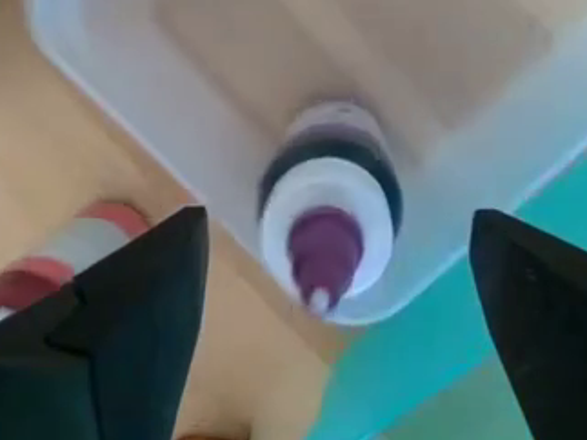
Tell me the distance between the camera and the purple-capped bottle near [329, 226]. Maybe 11.4cm.
